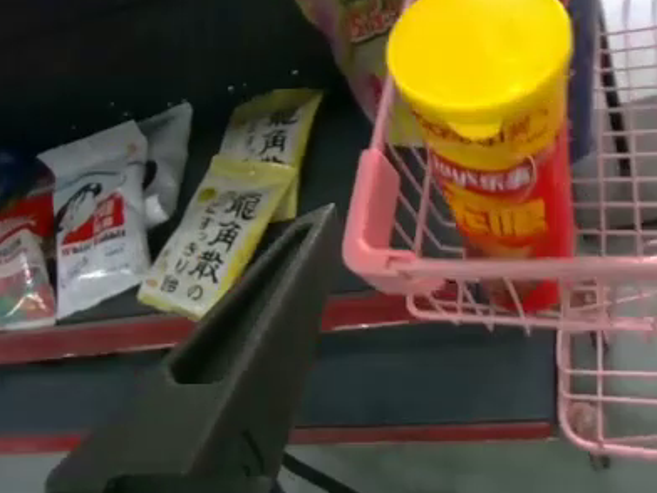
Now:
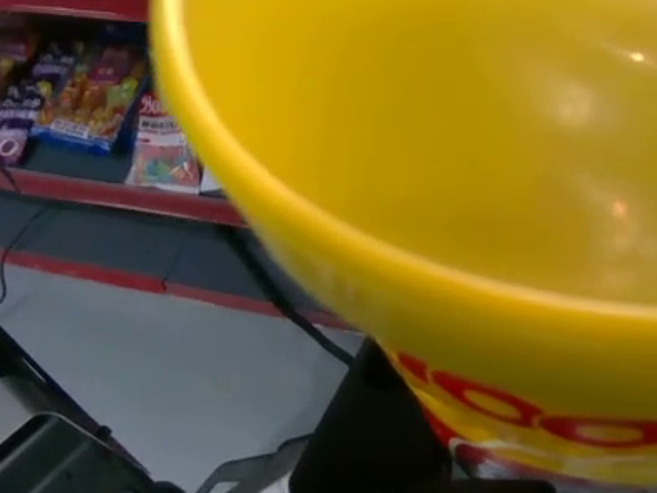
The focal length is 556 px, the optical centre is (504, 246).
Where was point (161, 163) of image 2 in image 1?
[7, 298]
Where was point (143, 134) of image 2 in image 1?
out of view
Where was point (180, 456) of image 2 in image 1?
out of view
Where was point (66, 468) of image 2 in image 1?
out of view
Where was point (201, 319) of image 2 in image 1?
hidden
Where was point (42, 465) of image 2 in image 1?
out of view
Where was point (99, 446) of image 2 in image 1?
out of view
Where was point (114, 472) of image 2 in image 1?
out of view
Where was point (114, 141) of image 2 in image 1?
out of view
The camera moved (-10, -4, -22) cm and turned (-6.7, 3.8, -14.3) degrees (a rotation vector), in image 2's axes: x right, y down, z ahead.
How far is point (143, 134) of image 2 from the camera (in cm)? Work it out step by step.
In image 1: out of view, so can't triangulate
Depth by eye ≈ 85.1 cm
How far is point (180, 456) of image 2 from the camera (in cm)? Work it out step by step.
In image 1: out of view, so can't triangulate
Depth by eye ≈ 118.0 cm
